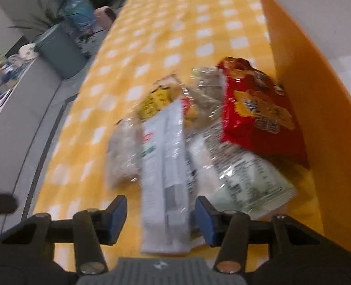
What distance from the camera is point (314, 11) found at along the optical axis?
17.7 centimetres

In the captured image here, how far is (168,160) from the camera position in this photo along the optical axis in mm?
187

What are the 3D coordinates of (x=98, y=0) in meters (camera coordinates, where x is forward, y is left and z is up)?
(2.422, 0.938, 1.786)

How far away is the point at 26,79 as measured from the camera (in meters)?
1.29

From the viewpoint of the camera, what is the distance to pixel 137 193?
0.22 meters

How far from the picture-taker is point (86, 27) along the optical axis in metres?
2.20

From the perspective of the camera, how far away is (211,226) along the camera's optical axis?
0.306 feet

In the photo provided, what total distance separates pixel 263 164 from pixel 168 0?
555 mm

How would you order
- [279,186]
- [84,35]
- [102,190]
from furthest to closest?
[84,35] > [102,190] > [279,186]

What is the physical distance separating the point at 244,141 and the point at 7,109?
1.47m

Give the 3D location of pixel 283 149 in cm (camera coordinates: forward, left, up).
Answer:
(15.6, -7.8, -0.5)

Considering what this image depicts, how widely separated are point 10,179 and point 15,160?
0.405 ft

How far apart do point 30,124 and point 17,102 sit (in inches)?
6.62

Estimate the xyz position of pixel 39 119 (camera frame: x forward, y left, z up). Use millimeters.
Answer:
(1373, 905, 157)

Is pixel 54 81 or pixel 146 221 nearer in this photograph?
pixel 146 221

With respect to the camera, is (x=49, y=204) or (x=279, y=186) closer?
(x=279, y=186)

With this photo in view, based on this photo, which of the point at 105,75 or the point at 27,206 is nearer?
the point at 105,75

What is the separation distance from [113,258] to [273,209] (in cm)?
14.7

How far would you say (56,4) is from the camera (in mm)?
1905

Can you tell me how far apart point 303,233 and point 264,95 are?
0.12m

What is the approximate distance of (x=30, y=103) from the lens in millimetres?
1321

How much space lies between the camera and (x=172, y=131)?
0.20 metres

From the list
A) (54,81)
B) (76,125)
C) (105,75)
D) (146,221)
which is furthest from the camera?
(54,81)
